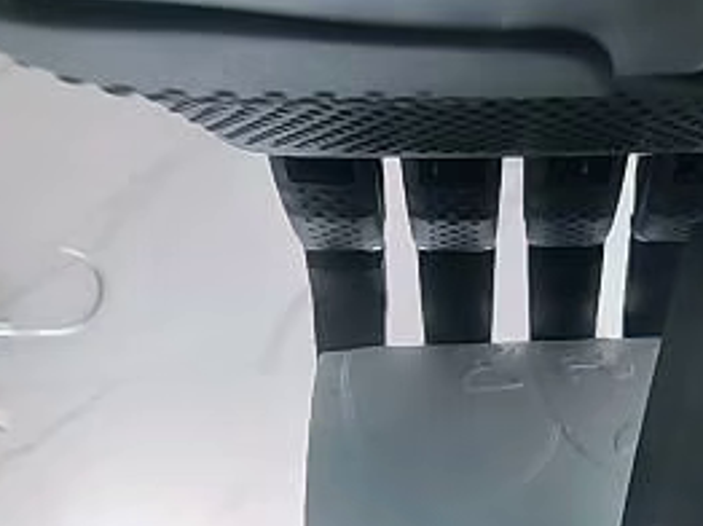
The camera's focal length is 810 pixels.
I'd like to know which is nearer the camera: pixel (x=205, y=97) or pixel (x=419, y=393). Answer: Pixel (x=205, y=97)
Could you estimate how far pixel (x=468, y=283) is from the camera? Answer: 6.0 in
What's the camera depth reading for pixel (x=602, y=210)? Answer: 5.1 in
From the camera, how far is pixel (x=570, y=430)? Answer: 4.6 in
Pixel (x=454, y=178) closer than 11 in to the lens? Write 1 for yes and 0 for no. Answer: 1
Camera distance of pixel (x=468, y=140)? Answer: 3.5 in
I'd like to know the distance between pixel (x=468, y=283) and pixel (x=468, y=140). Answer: 2.6 in
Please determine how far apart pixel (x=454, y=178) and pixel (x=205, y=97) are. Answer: 2.5 in
